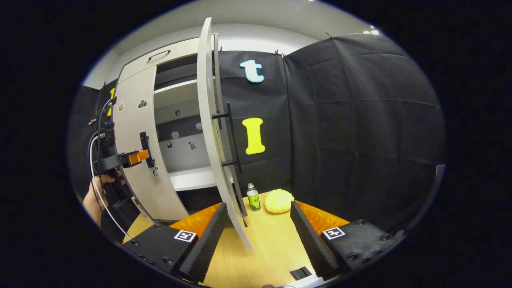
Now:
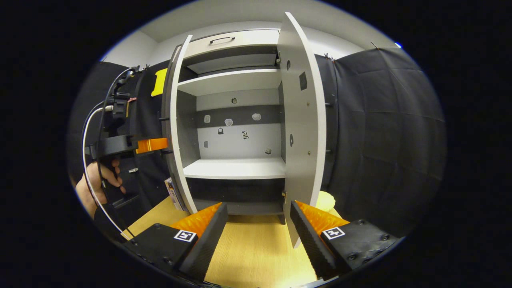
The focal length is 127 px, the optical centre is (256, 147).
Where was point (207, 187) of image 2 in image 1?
hidden
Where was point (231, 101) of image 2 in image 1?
[175, 113]
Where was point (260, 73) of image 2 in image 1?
[191, 84]
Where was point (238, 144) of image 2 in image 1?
[187, 155]
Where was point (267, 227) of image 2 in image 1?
[231, 231]
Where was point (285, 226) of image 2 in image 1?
[248, 228]
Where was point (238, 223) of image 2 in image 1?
hidden
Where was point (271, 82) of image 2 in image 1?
hidden
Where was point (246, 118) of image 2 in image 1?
[191, 129]
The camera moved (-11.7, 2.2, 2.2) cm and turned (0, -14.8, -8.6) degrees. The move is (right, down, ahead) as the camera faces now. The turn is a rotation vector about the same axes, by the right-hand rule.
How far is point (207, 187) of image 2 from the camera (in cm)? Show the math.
Same point in image 1: hidden, so can't triangulate
Depth by eye ≈ 70.8 cm
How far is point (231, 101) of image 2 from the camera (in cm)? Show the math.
Same point in image 1: (175, 113)
Lens distortion: too large to triangulate
Depth by eye ≈ 66.9 cm
